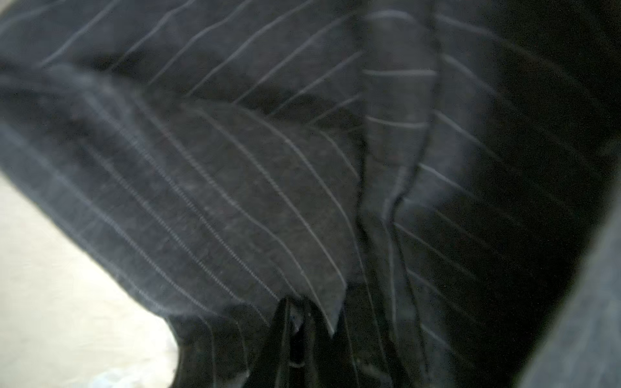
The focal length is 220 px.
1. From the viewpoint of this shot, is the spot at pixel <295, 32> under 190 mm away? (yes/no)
yes
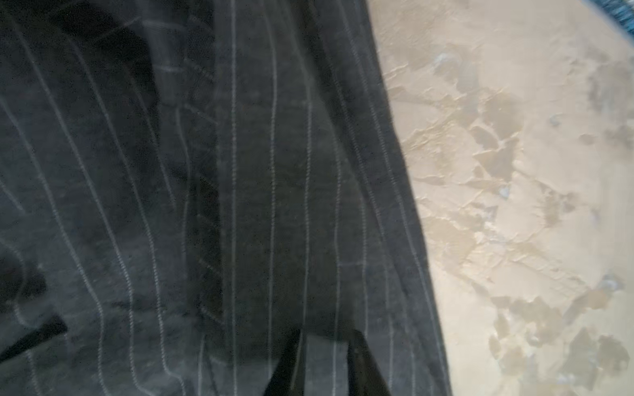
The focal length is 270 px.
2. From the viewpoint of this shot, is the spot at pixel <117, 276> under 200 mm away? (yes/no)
yes
